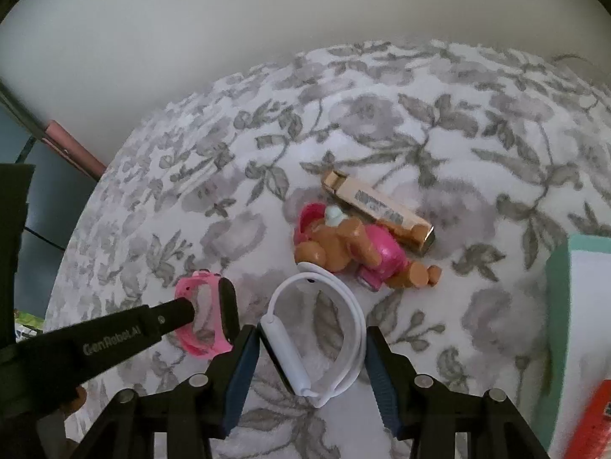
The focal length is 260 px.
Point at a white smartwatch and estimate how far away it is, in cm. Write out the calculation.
Position in the image: (346, 366)
Opposite edges: (280, 374), (352, 293)
Span in the image = sqrt((352 - 280)^2 + (374 - 293)^2) = 108 px
Actual span ≈ 4.7 cm
Distance from the camera = focal length * actual span / span in the image = 260 * 4.7 / 108 = 11.3 cm
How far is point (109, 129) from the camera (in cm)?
71.5
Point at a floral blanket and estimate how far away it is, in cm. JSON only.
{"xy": [513, 154], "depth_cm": 13.4}
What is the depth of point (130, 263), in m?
0.263
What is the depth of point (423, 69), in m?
0.202
